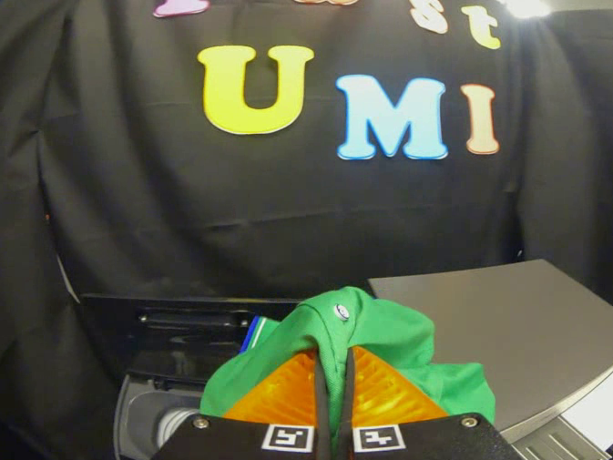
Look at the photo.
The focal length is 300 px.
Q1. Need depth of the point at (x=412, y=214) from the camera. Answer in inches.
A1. 38.1in.

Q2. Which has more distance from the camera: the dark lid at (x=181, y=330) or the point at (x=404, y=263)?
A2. The point at (x=404, y=263).

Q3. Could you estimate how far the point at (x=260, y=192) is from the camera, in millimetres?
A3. 870mm.

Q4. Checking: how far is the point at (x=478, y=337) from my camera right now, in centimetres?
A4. 28.8cm.

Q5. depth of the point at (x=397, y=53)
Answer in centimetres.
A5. 80.1cm.

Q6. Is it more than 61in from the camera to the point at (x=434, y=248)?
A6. No.

